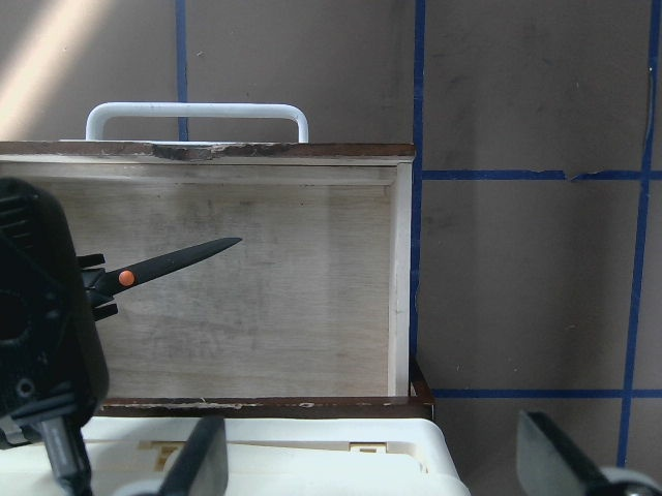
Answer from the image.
Q1. What's the sideways correction so the jaws line up with the handle in cm?
A1. 18.2 to the left

Q2. Project the fingertip-to-handle vector onto the approach axis: how long is it in cm?
A2. 20.2

Q3. in gripper frame, up/down to the handle in cm?
A3. 13.7 up

